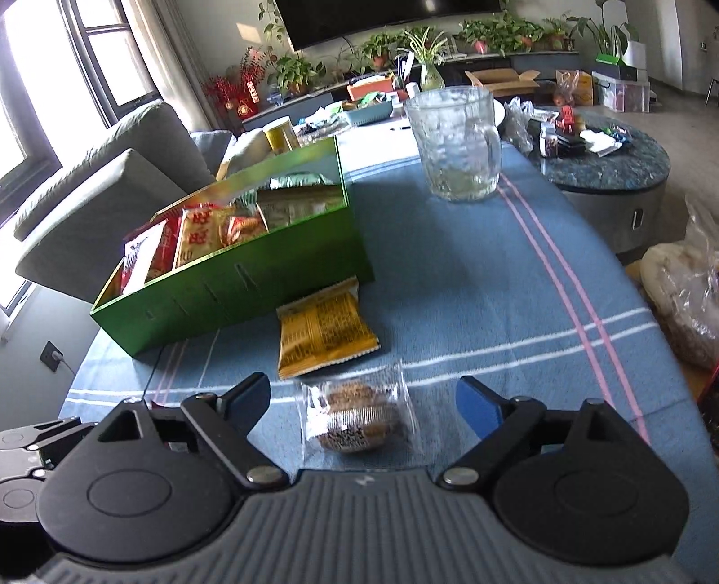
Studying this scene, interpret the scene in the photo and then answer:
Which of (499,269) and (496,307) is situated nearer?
(496,307)

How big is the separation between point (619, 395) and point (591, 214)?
2.149 ft

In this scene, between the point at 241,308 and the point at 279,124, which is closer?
the point at 241,308

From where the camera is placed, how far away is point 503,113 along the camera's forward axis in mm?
753

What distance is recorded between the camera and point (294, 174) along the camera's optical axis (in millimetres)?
326

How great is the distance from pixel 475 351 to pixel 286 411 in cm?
12.1

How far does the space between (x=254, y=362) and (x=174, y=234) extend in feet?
0.529

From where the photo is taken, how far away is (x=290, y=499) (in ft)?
0.161

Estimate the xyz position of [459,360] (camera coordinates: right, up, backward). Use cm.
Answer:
(5.6, -3.6, -18.8)

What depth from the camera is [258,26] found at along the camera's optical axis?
1727mm

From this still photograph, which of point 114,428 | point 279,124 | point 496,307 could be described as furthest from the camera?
point 279,124

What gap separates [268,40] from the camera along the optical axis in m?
1.814

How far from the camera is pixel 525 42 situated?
1646 millimetres

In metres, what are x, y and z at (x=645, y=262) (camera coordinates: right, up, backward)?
(0.304, 0.040, -0.263)

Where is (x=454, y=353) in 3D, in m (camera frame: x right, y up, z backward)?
(0.055, -0.032, -0.192)

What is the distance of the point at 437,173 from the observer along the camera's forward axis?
0.980ft

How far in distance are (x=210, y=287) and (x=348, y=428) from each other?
166 millimetres

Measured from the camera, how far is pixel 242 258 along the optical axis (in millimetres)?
234

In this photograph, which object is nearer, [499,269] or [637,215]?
[499,269]

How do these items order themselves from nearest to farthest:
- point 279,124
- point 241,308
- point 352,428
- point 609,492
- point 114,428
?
point 609,492
point 114,428
point 352,428
point 241,308
point 279,124

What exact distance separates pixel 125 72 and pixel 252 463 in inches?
101.24

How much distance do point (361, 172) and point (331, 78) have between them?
2.142 m

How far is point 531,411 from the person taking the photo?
0.079 m
